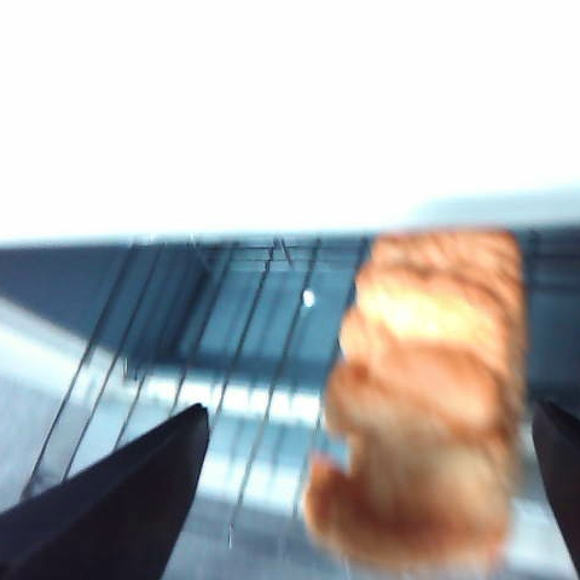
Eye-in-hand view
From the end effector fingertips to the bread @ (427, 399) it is 2.2 centimeters.
